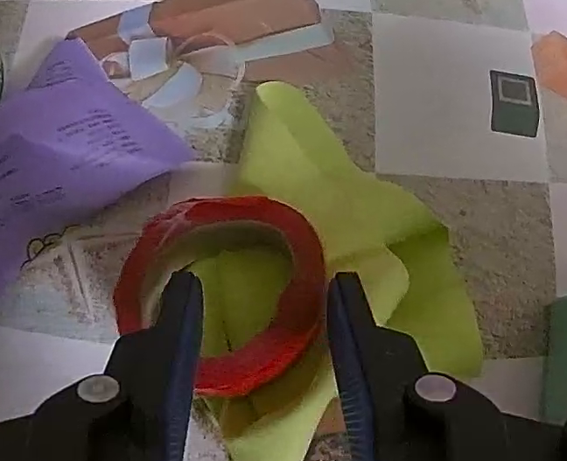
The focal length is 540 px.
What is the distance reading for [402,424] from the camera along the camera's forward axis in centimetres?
7.8

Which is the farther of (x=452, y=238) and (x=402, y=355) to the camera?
(x=452, y=238)

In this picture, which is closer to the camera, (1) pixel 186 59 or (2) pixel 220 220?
(2) pixel 220 220

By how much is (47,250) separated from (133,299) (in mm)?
45

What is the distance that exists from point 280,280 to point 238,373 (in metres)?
0.028

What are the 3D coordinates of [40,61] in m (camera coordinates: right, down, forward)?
(-0.089, -0.060, 0.175)

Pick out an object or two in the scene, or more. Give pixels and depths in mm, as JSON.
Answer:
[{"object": "lime-green cloth", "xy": [351, 251], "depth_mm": 136}, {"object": "purple packet", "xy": [27, 181], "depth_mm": 140}, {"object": "red tape roll", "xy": [220, 290], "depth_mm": 139}]

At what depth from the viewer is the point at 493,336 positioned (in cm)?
16.7

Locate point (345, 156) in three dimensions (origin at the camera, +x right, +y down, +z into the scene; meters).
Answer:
(0.019, -0.022, 0.161)

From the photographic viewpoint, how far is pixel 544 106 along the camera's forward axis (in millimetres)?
184

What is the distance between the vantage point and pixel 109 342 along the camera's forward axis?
0.158 m

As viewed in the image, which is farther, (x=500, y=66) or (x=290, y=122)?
(x=500, y=66)

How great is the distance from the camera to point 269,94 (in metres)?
0.168

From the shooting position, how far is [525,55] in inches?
7.38

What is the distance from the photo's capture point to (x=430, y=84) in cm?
18.2

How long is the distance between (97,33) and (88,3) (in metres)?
0.015

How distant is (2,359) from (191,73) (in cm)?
11.7

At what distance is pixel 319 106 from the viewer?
0.583ft
